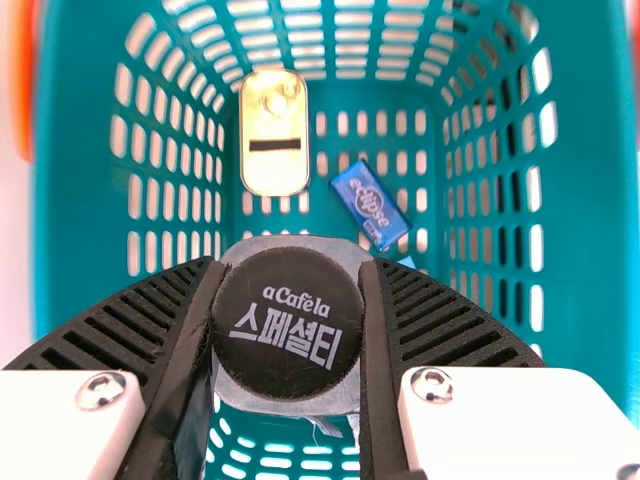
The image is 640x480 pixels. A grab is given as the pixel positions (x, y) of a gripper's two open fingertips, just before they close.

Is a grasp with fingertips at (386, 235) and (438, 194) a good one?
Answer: No

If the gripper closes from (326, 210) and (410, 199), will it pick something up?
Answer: Yes

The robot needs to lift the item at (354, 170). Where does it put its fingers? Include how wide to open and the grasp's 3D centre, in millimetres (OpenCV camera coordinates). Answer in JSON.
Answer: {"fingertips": [[341, 225], [396, 186]], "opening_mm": 61, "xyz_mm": [45, -25, 356]}

